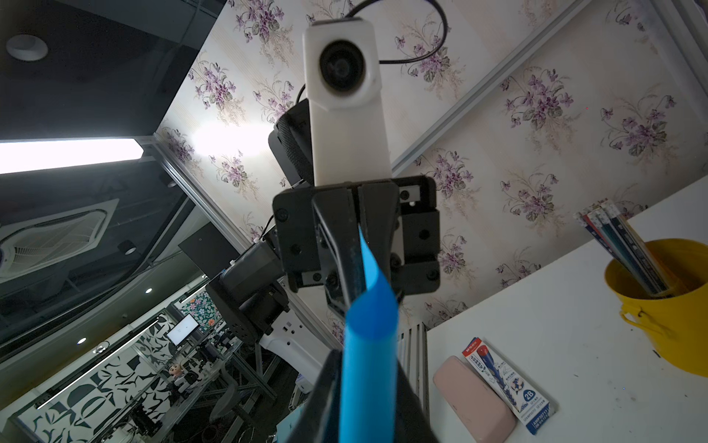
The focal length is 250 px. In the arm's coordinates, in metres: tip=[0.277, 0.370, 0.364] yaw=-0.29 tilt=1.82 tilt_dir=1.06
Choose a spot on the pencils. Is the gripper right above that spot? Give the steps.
Pencils: at (621, 245)
Where the gripper would land: below the picture
Offset right in the picture ≈ 0.245 m
Offset up in the picture ≈ 0.215 m
Picture right, in the arm's axes = (cos(yaw), sin(yaw)) = (cos(-0.29), sin(-0.29)) = (0.958, -0.286)
Picture up, in the arm's axes = (-sin(yaw), cos(yaw)) = (0.286, 0.958)
Move = offset right · picture right + offset up · picture up = 0.245 · (0.958, -0.286) + 0.215 · (0.286, 0.958) = (0.296, 0.136) m
Goal = tip + move = (0.277, 0.370) + (0.296, 0.136) = (0.573, 0.506) m
Distance to move = √(0.296² + 0.136²) = 0.326 m
Lined up (within 0.02 m)? 0.326 ≥ 0.02, so no
